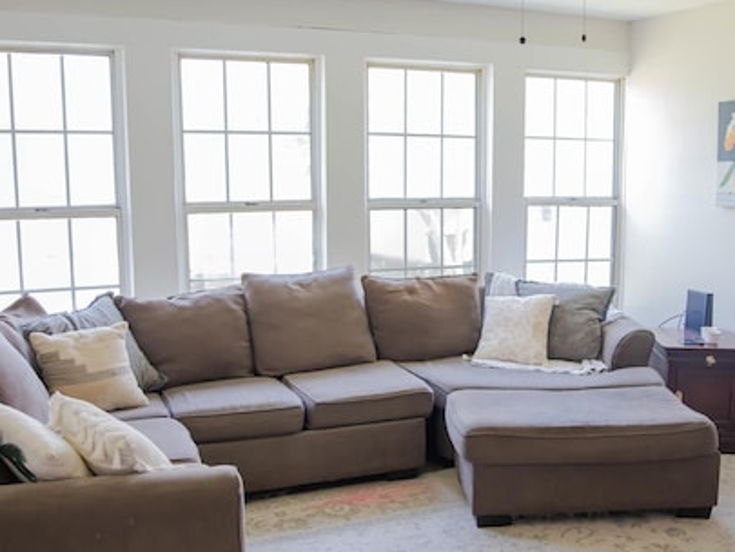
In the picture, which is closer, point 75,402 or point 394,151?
point 75,402

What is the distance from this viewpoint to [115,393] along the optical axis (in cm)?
358

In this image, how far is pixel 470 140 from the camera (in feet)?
17.0

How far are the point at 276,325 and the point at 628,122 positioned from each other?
9.18ft

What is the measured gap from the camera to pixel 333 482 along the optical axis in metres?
3.87

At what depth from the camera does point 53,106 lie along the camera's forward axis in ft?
14.2

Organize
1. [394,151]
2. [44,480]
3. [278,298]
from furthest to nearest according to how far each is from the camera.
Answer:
1. [394,151]
2. [278,298]
3. [44,480]

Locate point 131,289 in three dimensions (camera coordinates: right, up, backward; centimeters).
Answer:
(-124, -7, -448)

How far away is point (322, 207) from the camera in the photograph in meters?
4.80

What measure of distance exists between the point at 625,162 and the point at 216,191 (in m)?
2.69

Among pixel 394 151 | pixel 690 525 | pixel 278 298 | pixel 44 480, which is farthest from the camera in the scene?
pixel 394 151

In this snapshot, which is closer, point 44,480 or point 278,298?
point 44,480

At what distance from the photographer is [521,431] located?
3244mm

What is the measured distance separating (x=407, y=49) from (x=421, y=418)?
2.17 metres

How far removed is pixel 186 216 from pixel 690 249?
2957 millimetres

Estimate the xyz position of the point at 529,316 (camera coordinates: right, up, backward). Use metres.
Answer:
(0.86, -0.22, -4.37)

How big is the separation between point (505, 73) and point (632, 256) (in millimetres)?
1493

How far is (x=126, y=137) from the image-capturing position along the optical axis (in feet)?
14.3

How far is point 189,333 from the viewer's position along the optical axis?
4.01m

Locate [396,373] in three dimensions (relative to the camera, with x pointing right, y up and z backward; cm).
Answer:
(15, -48, -411)

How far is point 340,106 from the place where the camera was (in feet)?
15.5

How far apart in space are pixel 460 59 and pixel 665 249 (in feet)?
5.74

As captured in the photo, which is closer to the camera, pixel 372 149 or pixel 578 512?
pixel 578 512
